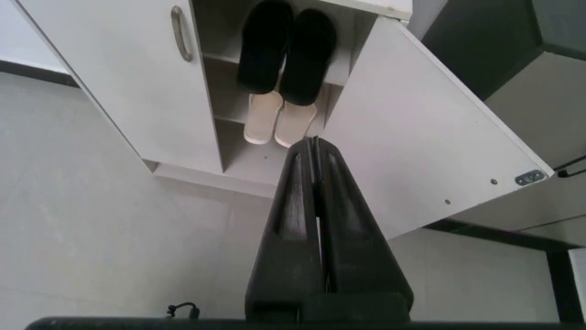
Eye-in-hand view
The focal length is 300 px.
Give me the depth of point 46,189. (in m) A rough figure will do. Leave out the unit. 0.98
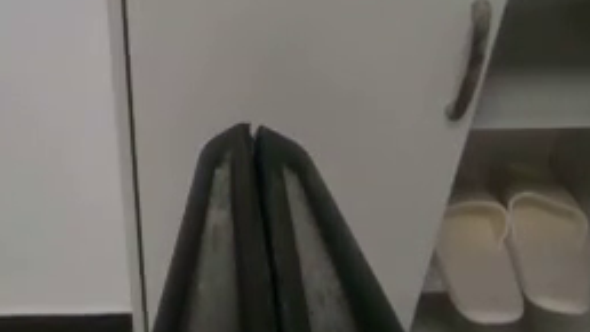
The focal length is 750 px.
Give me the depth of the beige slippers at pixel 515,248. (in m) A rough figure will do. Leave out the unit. 0.79
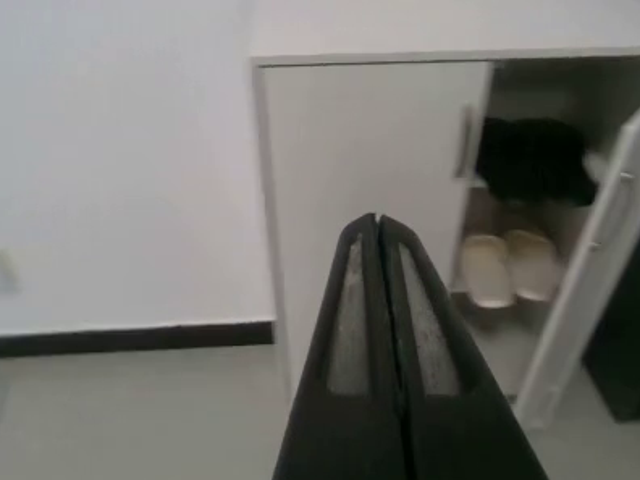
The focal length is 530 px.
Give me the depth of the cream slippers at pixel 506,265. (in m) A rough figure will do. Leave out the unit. 0.86
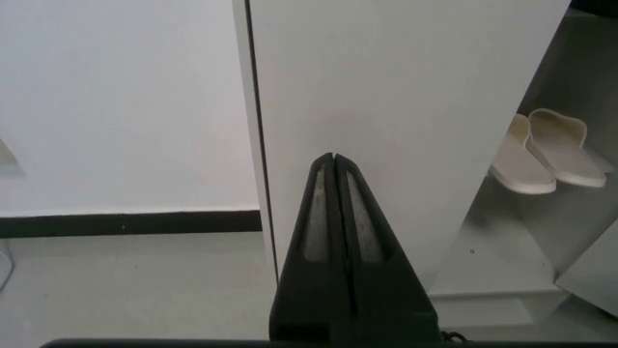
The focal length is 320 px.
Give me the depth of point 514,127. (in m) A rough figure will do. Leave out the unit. 0.45
